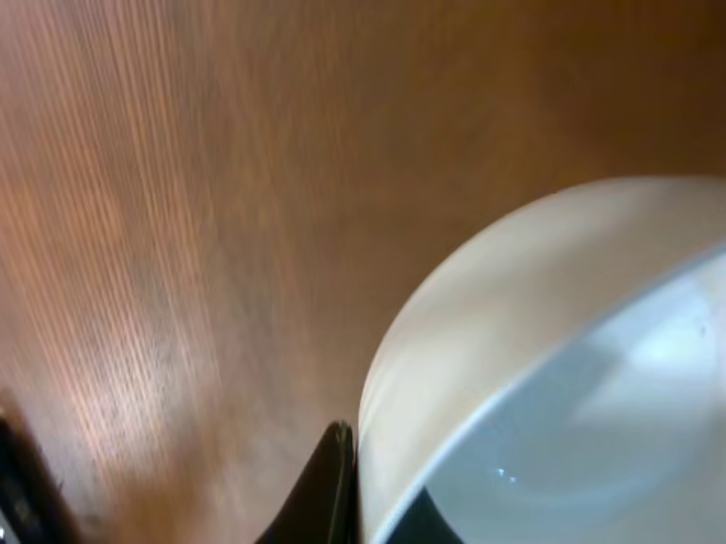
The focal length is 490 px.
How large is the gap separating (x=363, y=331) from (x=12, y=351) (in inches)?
5.83

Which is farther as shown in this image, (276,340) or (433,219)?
(276,340)

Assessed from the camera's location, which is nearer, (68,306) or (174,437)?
(68,306)

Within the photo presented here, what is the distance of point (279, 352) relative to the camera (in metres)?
0.196

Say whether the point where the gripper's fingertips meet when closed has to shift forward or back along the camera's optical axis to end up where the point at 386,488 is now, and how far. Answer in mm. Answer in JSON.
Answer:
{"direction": "back", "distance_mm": 29}

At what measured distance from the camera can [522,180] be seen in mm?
161

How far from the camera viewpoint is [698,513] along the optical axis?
12.1 centimetres

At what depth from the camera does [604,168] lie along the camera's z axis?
15.8cm

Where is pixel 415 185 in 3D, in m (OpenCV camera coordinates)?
(0.017, -0.029, 0.164)

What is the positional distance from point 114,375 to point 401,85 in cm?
16.4

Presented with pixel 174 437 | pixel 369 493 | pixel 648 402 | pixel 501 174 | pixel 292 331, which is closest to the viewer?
pixel 369 493

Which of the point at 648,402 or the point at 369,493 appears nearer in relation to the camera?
the point at 369,493

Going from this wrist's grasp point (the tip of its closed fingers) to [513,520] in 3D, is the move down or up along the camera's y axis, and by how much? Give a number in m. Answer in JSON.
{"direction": "down", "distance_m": 0.032}

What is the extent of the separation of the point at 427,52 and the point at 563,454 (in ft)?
0.393

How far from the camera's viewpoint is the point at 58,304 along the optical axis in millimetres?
193

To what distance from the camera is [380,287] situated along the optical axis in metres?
0.182

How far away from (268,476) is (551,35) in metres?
0.209

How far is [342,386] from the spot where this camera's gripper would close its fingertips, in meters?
0.107

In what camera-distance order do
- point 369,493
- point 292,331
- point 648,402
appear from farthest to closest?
point 292,331, point 648,402, point 369,493

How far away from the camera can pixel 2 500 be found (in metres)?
0.223

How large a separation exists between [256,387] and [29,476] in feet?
0.432

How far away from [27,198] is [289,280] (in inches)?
3.84

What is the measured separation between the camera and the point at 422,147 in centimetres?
15.9

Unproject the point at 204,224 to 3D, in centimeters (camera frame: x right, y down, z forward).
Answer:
(-5.6, -1.7, 17.5)

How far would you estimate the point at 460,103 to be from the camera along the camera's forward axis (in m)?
0.153

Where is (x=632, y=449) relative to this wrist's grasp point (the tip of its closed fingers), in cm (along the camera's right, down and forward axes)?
(6.9, 1.1, 2.9)

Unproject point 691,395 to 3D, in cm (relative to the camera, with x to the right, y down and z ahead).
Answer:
(8.1, 3.0, 11.9)
